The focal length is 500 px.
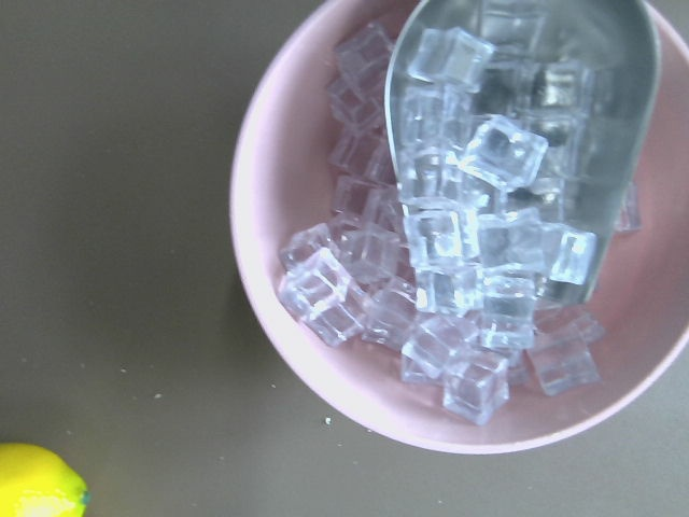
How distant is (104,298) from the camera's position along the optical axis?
28.4 centimetres

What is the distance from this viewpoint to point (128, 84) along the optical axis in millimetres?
281

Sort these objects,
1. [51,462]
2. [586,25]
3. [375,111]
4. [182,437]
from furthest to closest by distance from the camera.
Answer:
[182,437] → [51,462] → [375,111] → [586,25]

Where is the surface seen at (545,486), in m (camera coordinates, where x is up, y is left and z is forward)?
(-0.139, -0.121, 0.301)

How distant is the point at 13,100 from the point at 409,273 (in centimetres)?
24.0

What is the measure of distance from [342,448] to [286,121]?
19.0 cm

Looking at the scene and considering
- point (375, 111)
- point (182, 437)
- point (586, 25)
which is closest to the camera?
point (586, 25)

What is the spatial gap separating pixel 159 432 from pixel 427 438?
0.169 metres

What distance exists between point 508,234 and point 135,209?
0.204 m

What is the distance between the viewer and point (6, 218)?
27.9 centimetres

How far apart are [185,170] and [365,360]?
5.80 inches

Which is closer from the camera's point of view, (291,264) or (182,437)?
(291,264)

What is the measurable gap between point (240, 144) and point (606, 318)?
0.188 metres

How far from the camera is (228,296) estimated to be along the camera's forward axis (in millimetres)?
287

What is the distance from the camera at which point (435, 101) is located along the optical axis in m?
0.204

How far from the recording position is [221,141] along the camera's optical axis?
28.4 centimetres

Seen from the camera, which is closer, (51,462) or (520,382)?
(520,382)

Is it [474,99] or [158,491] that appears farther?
[158,491]

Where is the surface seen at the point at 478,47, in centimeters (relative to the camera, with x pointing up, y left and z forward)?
(8.4, -5.3, 20.0)

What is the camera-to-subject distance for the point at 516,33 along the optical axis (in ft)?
0.663

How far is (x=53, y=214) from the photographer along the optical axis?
0.281 metres

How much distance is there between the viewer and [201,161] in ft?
0.931

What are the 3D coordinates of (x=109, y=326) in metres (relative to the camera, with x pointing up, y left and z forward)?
(-0.040, 0.135, 0.284)
